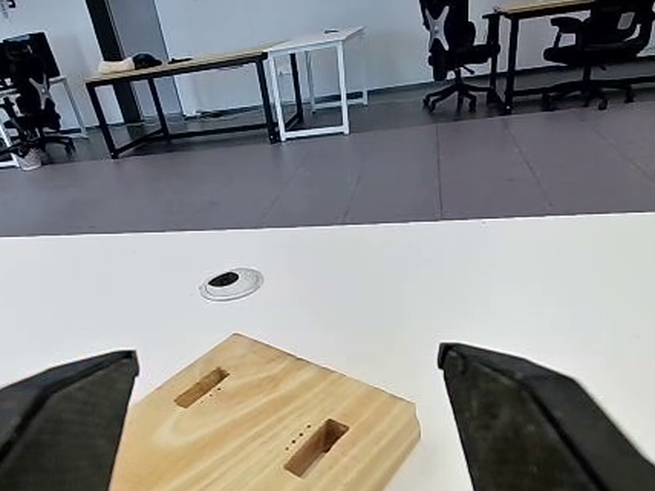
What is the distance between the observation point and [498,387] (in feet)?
0.25

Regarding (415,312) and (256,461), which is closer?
(256,461)

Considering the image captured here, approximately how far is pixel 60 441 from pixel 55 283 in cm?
46.5

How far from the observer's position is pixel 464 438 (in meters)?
0.09

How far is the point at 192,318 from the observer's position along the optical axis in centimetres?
37.0

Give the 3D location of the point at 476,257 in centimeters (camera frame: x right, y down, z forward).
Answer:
(12.1, 1.1, 38.8)

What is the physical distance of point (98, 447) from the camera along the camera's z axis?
2.98 inches

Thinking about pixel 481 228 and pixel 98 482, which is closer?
pixel 98 482

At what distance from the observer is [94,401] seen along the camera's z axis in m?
0.08

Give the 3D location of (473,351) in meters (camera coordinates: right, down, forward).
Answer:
(0.028, 0.021, 0.090)

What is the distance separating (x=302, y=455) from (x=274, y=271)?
0.770 feet

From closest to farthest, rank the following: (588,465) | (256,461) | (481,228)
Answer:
(588,465) < (256,461) < (481,228)

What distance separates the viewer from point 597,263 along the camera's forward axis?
0.35 m

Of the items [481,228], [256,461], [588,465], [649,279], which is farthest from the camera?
[481,228]

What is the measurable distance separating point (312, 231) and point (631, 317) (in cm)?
27.8

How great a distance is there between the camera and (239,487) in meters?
0.18

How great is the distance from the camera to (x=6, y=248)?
569 millimetres

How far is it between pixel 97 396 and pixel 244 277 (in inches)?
13.46

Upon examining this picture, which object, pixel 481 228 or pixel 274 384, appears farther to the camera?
pixel 481 228

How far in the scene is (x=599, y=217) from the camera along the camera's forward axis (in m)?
0.41

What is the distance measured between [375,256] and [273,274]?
92 mm

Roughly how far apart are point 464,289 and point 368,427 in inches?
6.88

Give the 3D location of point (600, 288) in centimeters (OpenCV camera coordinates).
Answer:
(18.6, 3.1, 32.8)
